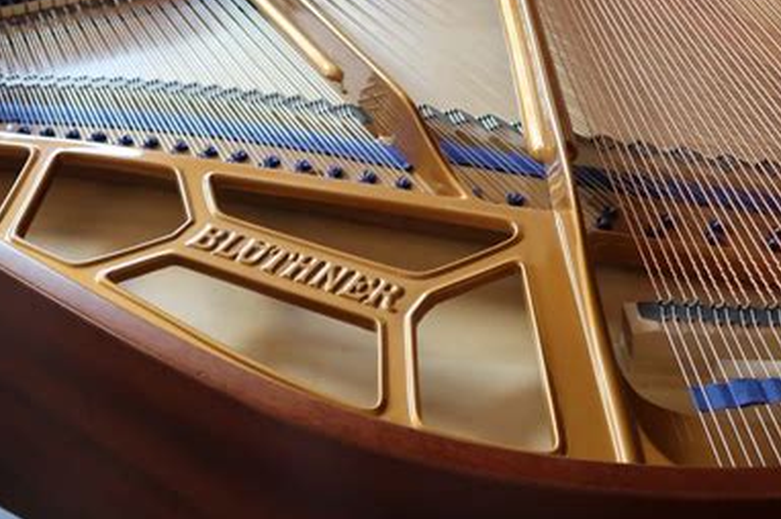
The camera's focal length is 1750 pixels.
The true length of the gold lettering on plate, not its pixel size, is 0.18 m.
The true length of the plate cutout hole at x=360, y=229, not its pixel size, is 0.27 m.
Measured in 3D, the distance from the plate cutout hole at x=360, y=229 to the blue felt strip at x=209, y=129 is 0.23 m.
